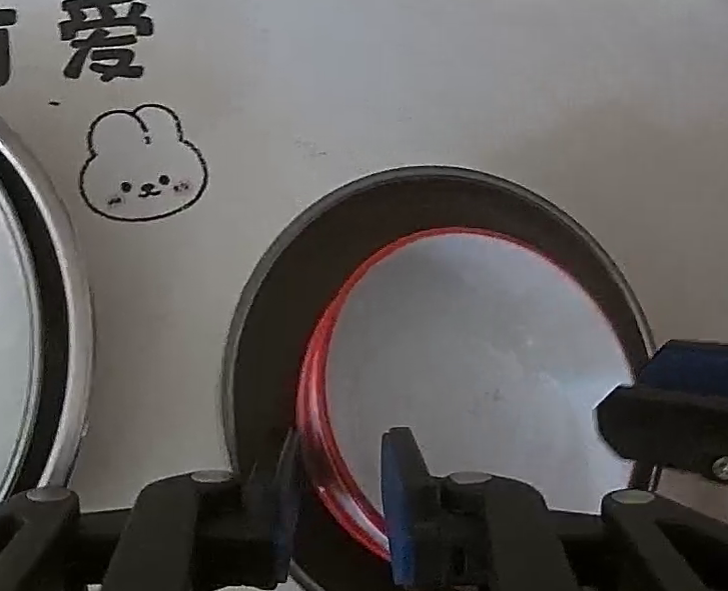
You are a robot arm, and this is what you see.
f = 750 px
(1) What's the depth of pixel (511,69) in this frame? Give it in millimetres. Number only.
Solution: 286
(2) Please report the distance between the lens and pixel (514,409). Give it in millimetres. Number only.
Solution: 181
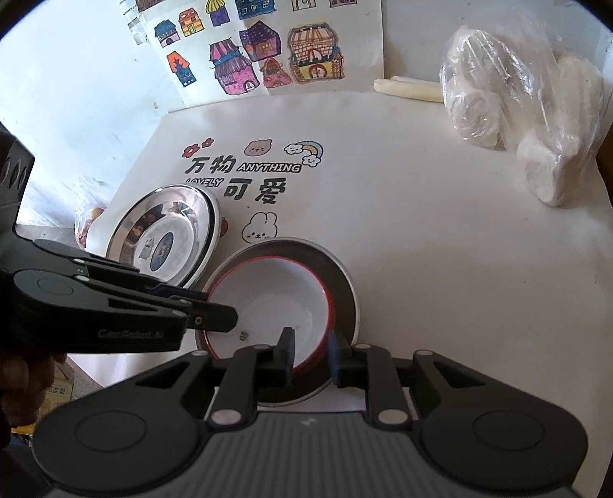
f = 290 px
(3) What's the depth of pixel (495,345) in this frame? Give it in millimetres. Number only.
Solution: 193
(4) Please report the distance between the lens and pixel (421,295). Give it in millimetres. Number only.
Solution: 228
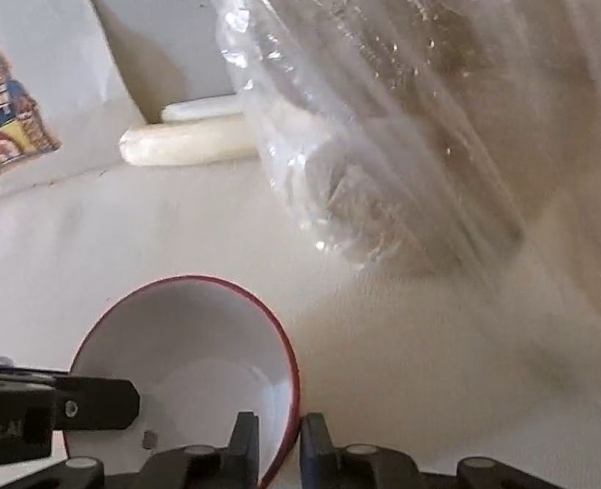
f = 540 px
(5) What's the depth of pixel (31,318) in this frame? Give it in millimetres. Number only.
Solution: 264
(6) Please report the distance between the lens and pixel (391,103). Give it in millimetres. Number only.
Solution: 164
